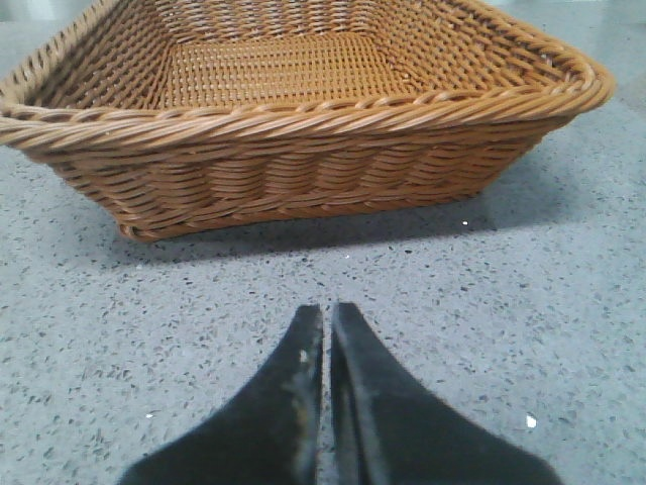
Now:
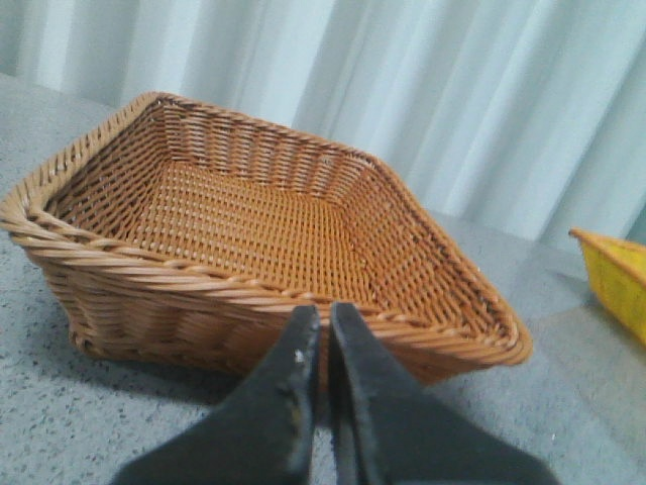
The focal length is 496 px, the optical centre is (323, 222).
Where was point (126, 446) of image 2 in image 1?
[199, 306]
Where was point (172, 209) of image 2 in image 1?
[188, 89]
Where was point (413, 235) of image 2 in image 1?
[452, 24]
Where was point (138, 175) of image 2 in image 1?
[141, 64]
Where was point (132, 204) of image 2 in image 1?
[144, 95]
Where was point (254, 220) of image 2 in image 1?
[277, 74]
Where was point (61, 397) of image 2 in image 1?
[125, 283]
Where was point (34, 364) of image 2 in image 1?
[93, 262]
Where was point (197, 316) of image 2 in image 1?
[219, 167]
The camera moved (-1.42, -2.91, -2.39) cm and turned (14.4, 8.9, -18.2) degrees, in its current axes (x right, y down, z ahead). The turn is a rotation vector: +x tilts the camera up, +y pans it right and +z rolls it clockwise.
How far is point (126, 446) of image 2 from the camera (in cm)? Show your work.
Match in image 1: (199, 306)
Lens distortion: small
With the camera's turn undone = (199, 306) rotated by (-14.4, -8.9, 18.2) degrees = (57, 387)
Parallax in x = 57 - 126 = -69 px
Pixels from centre = 57 - 323 = -266 px
Depth = (focal length * move right - pixels from centre * move ahead) / parallax = (496 * (-1.42) - (-266) * (-2.39)) / (-69) = (-704.32 - 635.74) / (-69) = -1340.06 / (-69) = 19.4 cm
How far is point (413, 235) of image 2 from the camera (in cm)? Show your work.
Match in image 1: (452, 24)
Lens distortion: small
With the camera's turn undone = (452, 24) rotated by (-14.4, -8.9, 18.2) degrees = (400, 194)
Parallax in y = 194 - 235 = -41 px
Pixels from centre = 194 - 222 = -28 px
Depth = (focal length * move down - pixels from centre * move ahead) / parallax = (496 * (-2.91) - (-28) * (-2.39)) / (-41) = (-1443.36 - 66.92) / (-41) = -1510.28 / (-41) = 36.8 cm
